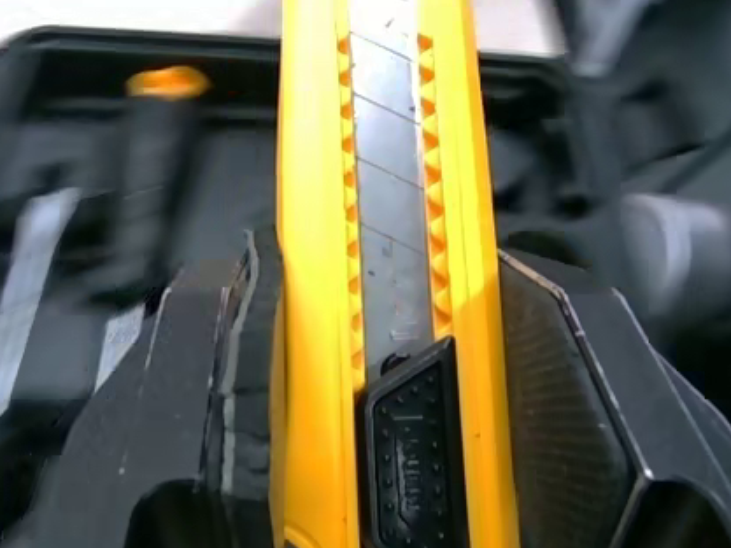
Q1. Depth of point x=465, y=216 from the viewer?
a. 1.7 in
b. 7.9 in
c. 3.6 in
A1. c.

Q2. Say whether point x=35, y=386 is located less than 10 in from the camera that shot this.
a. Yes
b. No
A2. a.

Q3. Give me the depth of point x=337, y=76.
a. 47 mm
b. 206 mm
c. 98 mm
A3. c.

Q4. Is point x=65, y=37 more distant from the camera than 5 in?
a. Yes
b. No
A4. a.

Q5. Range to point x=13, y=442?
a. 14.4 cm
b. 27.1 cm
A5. a.

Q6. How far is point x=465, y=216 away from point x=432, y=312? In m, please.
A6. 0.014 m

